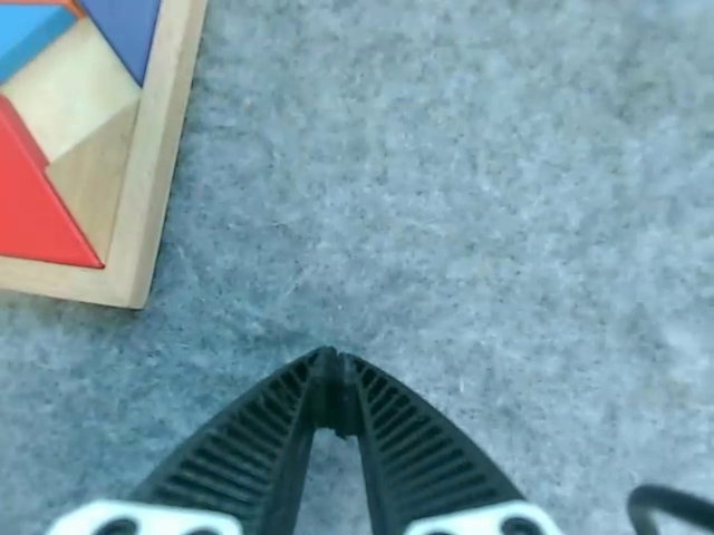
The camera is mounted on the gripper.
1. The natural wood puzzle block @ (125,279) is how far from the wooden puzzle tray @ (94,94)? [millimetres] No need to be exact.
60 millimetres
